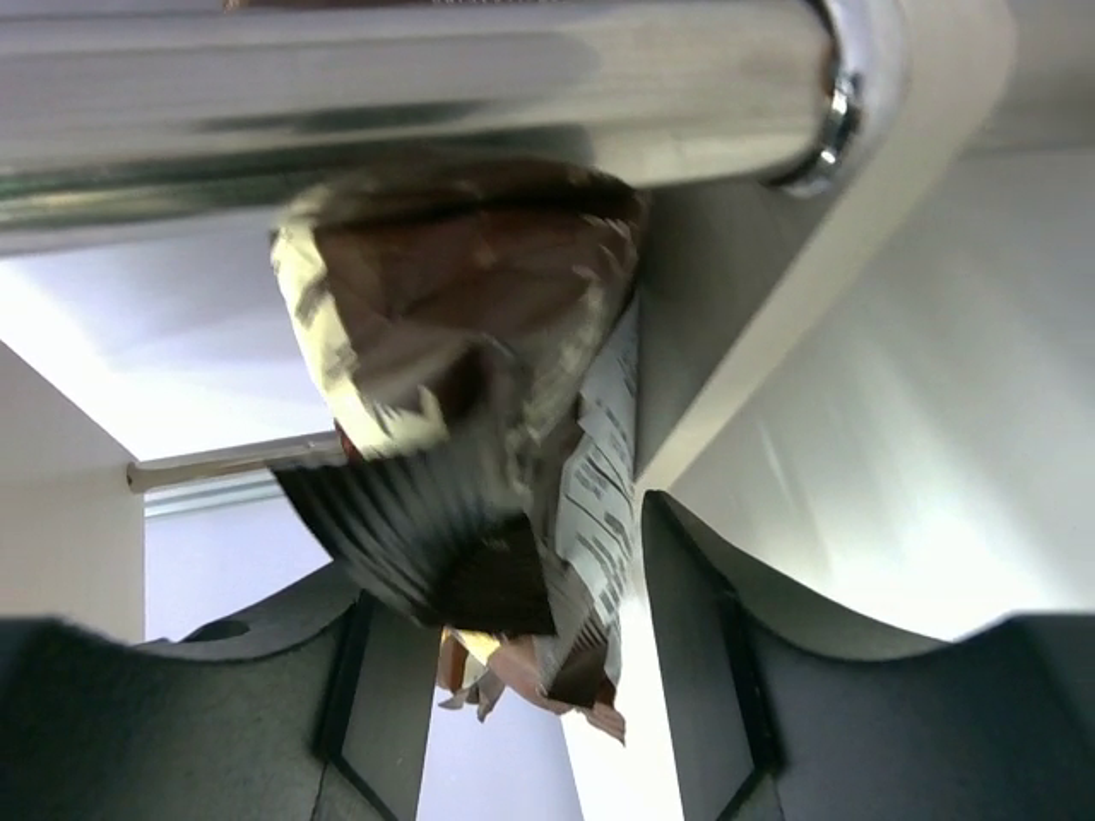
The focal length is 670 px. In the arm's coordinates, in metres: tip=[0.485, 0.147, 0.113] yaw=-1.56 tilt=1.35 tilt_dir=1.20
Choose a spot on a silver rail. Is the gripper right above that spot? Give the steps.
Silver rail: pixel (428, 77)
Where the gripper would land: (933, 445)
Offset right in the image: about 0.033 m, after correcting for the viewing angle (in raw pixels, the point is left of the landing spot)
Offset up in the image: about 0.087 m
Image right, in the arm's axes = (cos(yaw), sin(yaw)) = (cos(-1.56), sin(-1.56)) = (0.011, -1.000)
Image up, in the arm's axes = (-sin(yaw), cos(yaw)) = (1.000, 0.011)
Move = offset right * image right + offset up * image up = 0.033 * (0.011, -1.000) + 0.087 * (1.000, 0.011) = (0.087, -0.032) m
New position = tip + move = (0.485, 0.147) + (0.087, -0.032) = (0.572, 0.115) m
Length of the move = sqrt(0.087^2 + (-0.032)^2) = 0.093 m
Lined up (within 0.02 m)? 0.093 >= 0.02, so no
